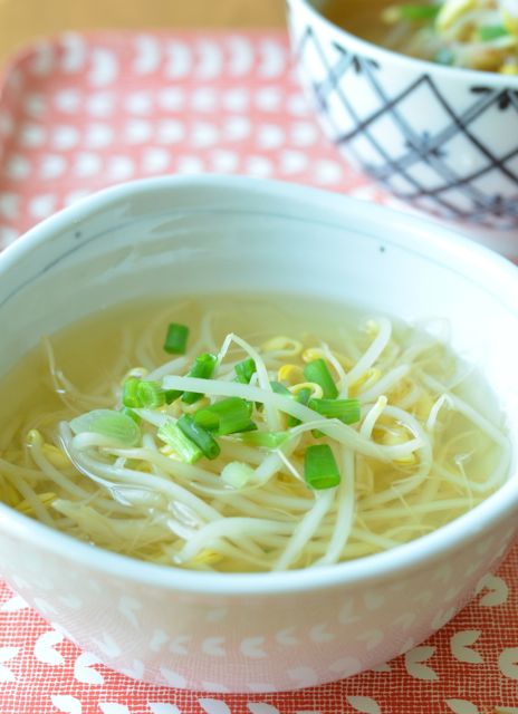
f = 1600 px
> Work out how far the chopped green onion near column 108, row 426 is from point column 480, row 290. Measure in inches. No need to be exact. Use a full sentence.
Point column 480, row 290 lies at a distance from the chopped green onion near column 108, row 426 of about 4 inches.
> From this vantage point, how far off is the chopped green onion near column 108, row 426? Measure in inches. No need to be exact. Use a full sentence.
From the viewpoint of this photo, the chopped green onion near column 108, row 426 is 15 inches away.
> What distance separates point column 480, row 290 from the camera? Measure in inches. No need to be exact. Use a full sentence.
The camera is separated from point column 480, row 290 by 16 inches.
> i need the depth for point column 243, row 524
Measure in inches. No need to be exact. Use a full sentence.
The estimated depth of point column 243, row 524 from the camera is 15 inches.
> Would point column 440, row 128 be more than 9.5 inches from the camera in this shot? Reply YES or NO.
YES
